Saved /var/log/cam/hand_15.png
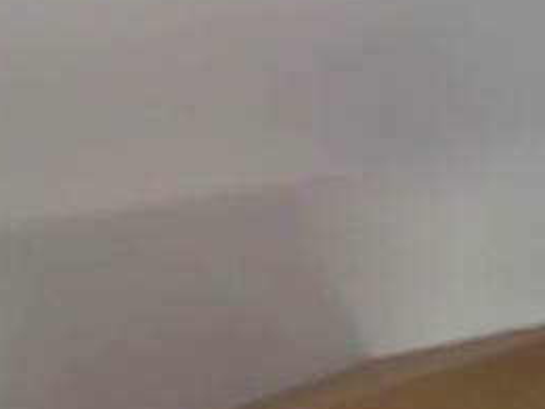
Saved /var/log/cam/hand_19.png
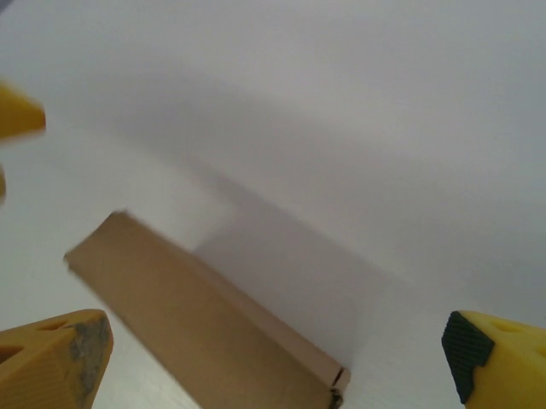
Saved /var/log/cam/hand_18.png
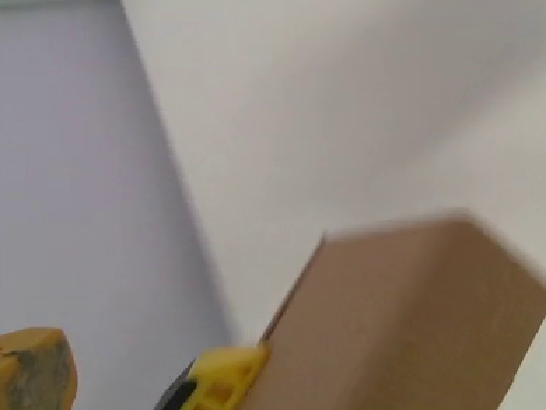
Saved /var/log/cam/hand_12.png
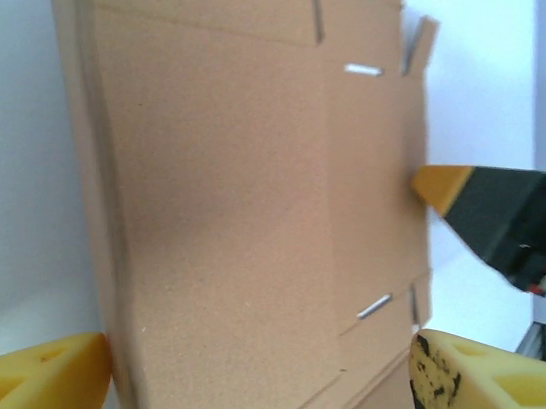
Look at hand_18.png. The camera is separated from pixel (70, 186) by 74 centimetres.
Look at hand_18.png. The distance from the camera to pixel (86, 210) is 75 centimetres.
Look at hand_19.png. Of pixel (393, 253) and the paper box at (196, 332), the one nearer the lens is the paper box at (196, 332).
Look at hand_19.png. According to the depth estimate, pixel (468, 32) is 29 centimetres from the camera.
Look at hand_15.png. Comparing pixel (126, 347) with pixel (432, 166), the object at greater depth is pixel (432, 166).
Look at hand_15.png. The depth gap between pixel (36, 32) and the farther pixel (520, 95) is 15 centimetres.
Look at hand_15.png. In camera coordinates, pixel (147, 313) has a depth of 26 centimetres.
